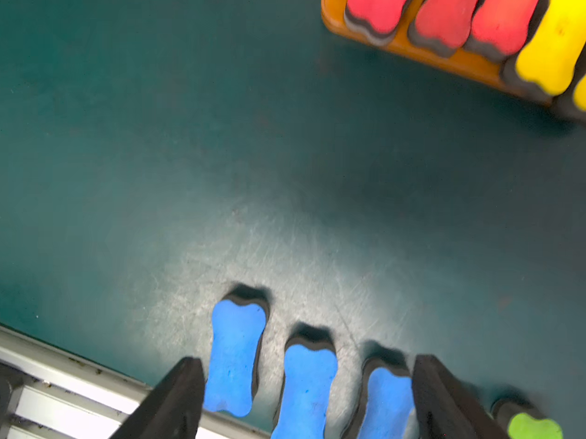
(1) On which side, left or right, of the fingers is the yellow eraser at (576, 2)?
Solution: right
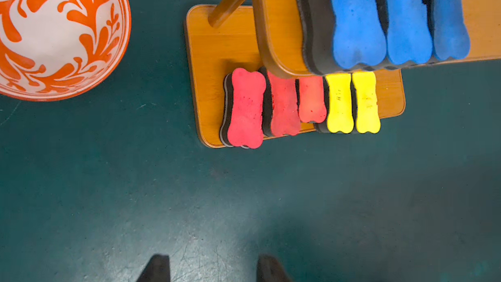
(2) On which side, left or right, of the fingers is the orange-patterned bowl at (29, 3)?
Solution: left
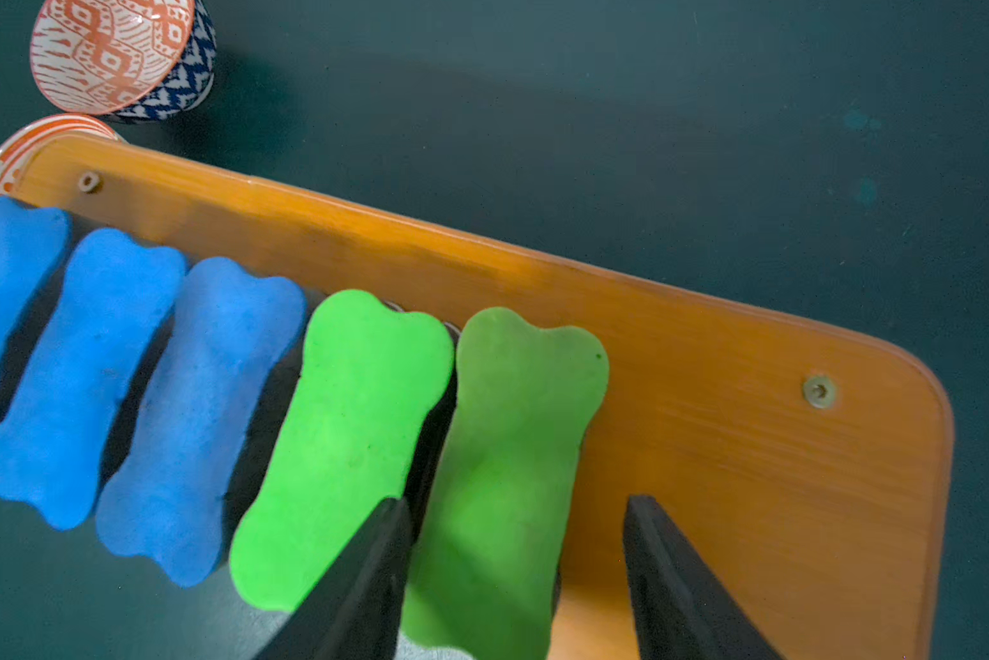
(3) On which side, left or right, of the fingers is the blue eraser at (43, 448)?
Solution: left
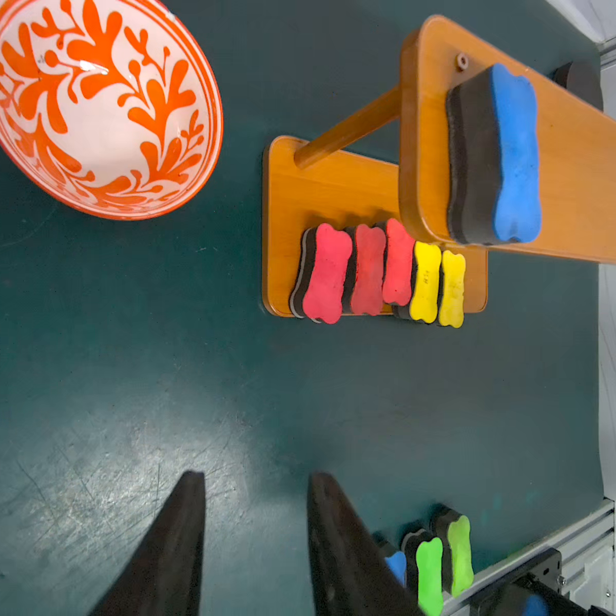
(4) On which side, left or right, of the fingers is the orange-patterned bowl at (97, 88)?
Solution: left
